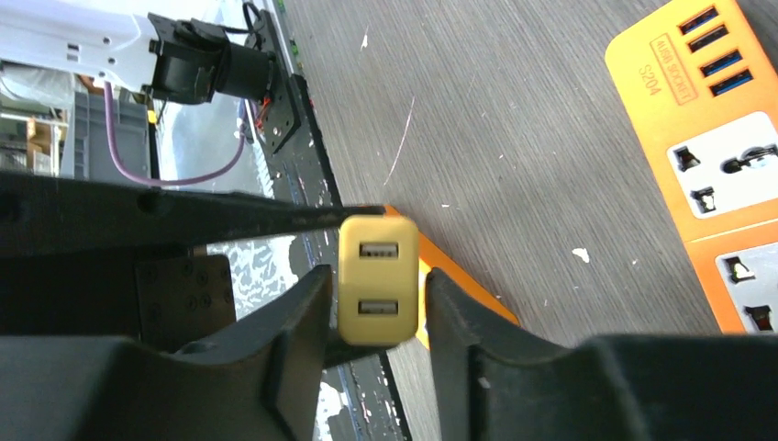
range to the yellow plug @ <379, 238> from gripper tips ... 2.7 cm
